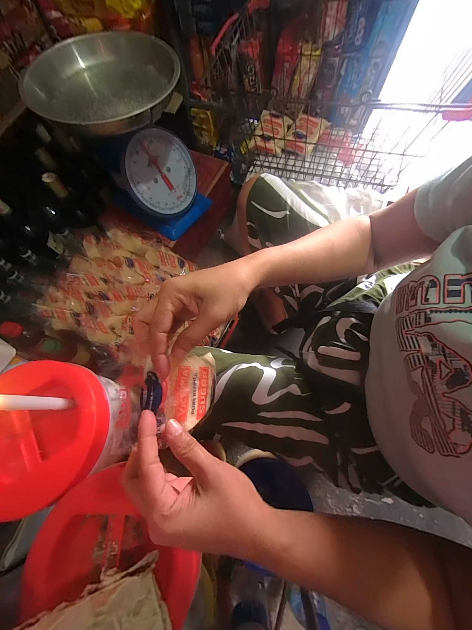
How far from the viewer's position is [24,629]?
18.3cm

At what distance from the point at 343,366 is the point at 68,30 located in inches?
38.63

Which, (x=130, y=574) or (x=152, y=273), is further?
(x=152, y=273)

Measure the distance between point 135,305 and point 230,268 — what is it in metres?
0.46

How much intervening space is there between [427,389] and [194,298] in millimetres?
195

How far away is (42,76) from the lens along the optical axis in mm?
473

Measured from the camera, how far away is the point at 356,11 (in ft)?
1.67

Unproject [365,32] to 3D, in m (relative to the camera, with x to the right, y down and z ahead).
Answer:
(0.293, -0.639, 0.537)

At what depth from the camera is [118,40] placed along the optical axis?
0.52 m

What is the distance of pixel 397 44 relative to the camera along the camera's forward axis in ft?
1.78

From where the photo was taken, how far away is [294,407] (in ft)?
1.10

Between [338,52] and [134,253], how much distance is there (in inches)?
27.88

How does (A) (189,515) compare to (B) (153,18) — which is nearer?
(A) (189,515)

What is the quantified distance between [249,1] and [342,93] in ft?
0.99

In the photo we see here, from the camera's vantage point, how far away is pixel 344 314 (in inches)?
13.88

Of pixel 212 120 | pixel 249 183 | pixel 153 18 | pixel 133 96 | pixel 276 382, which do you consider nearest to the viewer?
pixel 276 382

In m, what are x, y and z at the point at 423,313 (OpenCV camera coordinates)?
(0.151, -0.001, 0.191)

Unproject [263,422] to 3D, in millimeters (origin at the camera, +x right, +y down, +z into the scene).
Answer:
(37, 146, 322)

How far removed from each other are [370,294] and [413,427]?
0.712ft

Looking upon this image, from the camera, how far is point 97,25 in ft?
1.97

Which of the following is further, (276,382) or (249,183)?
(249,183)

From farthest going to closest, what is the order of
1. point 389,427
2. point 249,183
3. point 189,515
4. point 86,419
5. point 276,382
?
point 249,183 → point 276,382 → point 86,419 → point 389,427 → point 189,515

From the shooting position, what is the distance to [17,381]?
284mm
